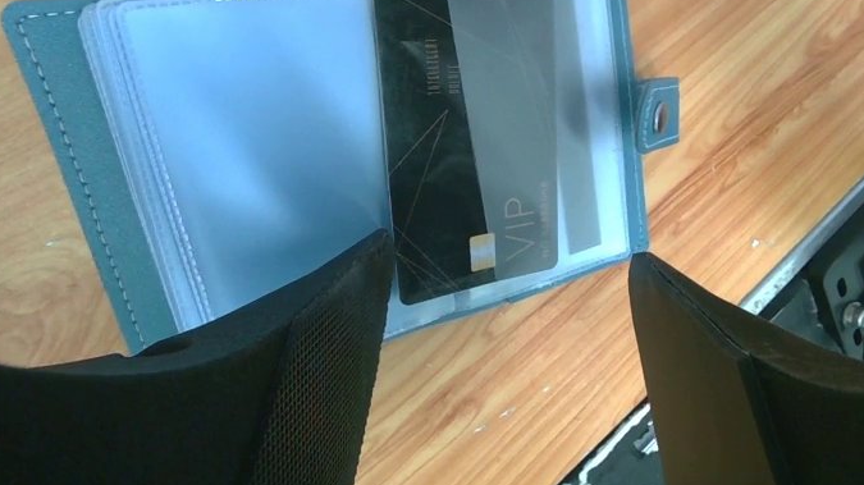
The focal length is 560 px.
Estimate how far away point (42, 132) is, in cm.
12.1
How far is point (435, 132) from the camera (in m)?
0.151
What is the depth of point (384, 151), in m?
0.146
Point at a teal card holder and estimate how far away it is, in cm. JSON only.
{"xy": [259, 123], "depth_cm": 13.0}
